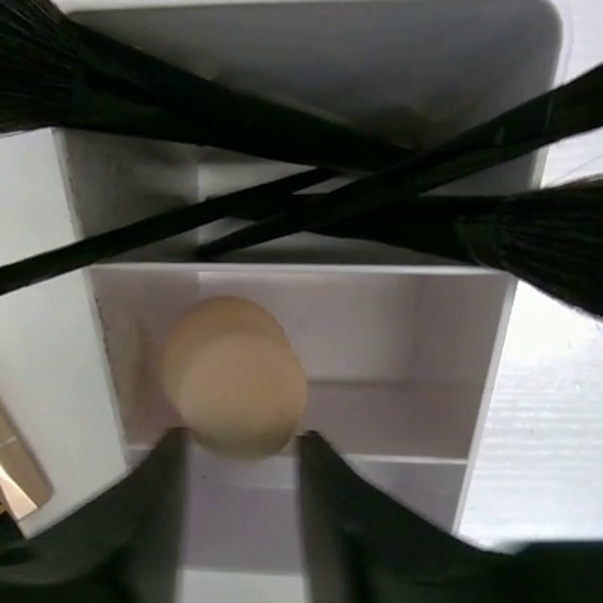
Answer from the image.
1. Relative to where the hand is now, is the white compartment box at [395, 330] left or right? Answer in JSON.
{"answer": "right"}
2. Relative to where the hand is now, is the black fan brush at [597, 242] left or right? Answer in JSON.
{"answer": "right"}
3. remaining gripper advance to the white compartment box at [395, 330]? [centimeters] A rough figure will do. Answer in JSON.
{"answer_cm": 8}
